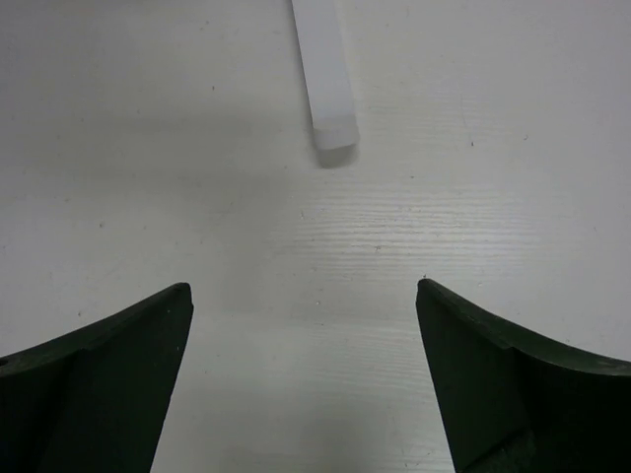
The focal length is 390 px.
Distance between the white foot bar at (325, 88) and the surface at (24, 137) please
A) 9.3 in
B) 5.0 in
A) 9.3 in
Distance between the surface at (315, 458) and the surface at (293, 106) please
A) 18.0 in
B) 34.4 in
C) 65.9 in
D) 9.4 in
D) 9.4 in
Distance between the surface at (470, 168) and the surface at (196, 105) please
A) 4.6 in
B) 1.5 in
C) 8.1 in
D) 2.7 in
C) 8.1 in
Distance between the surface at (119, 262) and the surface at (357, 447) please
A) 7.9 in
B) 14.9 in
C) 27.9 in
A) 7.9 in
